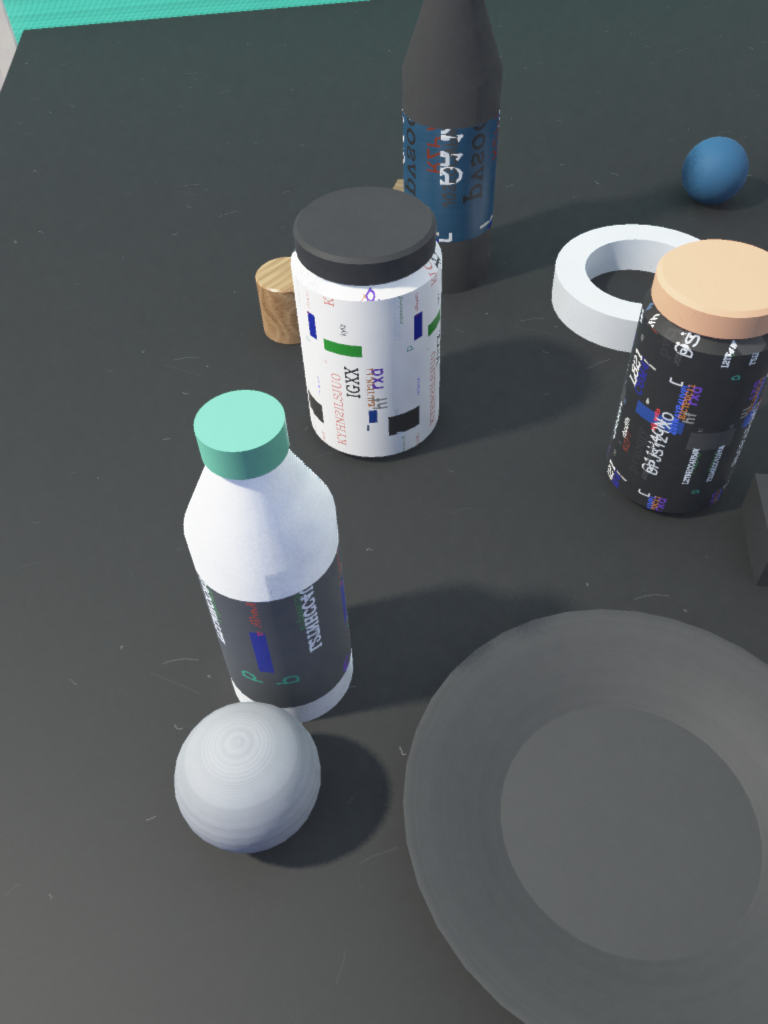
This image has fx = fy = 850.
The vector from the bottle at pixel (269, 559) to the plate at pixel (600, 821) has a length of 17.3 centimetres.
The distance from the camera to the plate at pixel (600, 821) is 34.4 centimetres.
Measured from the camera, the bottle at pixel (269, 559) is 29.7 centimetres away.
